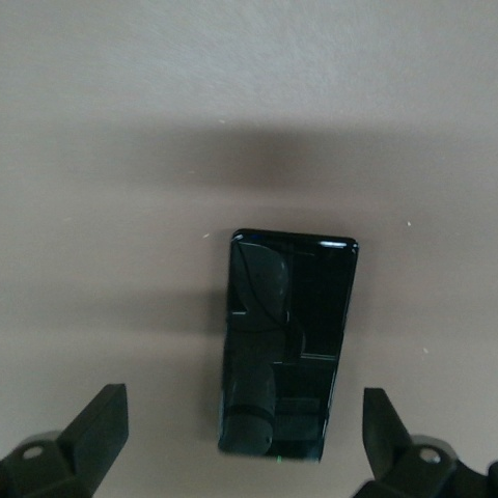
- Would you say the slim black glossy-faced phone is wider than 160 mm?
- No
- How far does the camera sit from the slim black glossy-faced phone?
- ~226 mm
